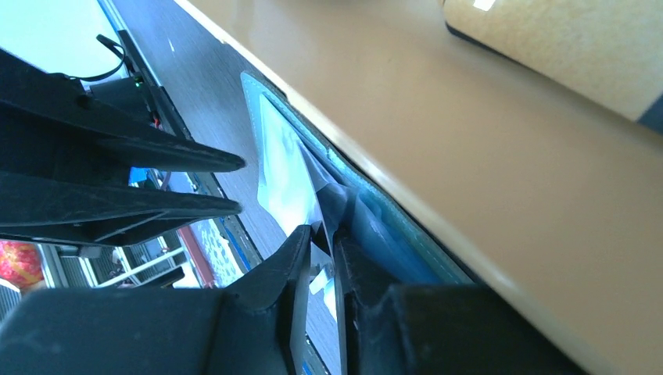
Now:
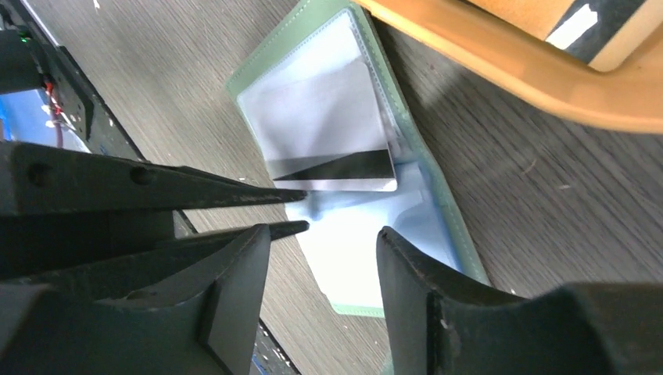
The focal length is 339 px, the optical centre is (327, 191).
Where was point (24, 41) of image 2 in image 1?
[137, 85]
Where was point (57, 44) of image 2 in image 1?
[159, 85]
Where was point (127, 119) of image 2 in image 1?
hidden
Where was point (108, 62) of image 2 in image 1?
[186, 99]
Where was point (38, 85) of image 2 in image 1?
[149, 121]
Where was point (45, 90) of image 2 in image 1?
[155, 124]
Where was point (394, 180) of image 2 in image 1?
moved
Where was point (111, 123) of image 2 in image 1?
hidden
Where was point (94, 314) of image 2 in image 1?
on the gripper
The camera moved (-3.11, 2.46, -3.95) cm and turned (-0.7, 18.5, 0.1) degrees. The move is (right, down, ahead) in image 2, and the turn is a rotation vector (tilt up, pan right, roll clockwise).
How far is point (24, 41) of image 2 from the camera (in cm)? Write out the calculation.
Same point in image 1: (137, 85)
Lens distortion: small
Without the rotation = (137, 85) rotated by (0.7, -18.5, -0.1) degrees = (-48, 48)
Shift in x = -48 − 24 = -72 px
Pixels from centre = -48 − 327 = -375 px
Depth = (focal length × move right − pixels from centre × move ahead) ÷ shift = (339 × (-3.11) − (-375) × (-3.95)) ÷ (-72) = (-1054.29 − 1481.25) ÷ (-72) = -2535.54 ÷ (-72) = 35.2 cm
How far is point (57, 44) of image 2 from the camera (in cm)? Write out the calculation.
Same point in image 1: (159, 85)
Lens distortion: small
Without the rotation = (159, 85) rotated by (0.7, -18.5, -0.1) degrees = (-12, 52)
Shift in x = -12 − 57 = -69 px
Pixels from centre = -12 − 327 = -339 px
Depth = (focal length × move right − pixels from centre × move ahead) ÷ shift = (339 × (-3.11) − (-339) × (-3.95)) ÷ (-69) = (-1054.29 − 1339.05) ÷ (-69) = -2393.34 ÷ (-69) = 34.7 cm
